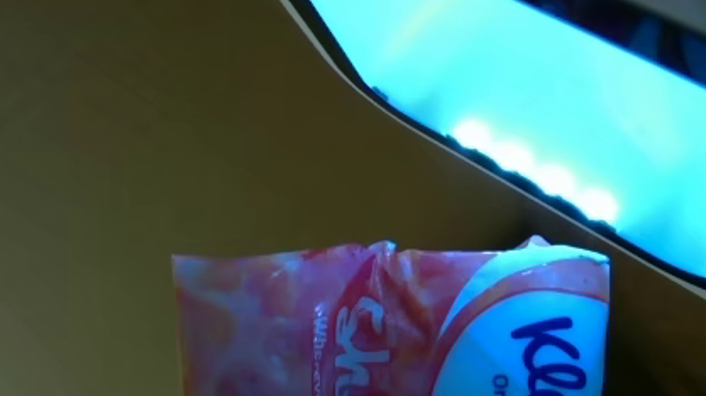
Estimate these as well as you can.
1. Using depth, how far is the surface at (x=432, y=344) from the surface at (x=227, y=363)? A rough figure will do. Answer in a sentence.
I get 0.03 m.
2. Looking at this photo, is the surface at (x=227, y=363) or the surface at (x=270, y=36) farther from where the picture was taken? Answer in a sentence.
The surface at (x=270, y=36) is further.
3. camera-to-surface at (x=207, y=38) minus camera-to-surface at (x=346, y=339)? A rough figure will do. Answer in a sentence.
I'd say 0.13 m.
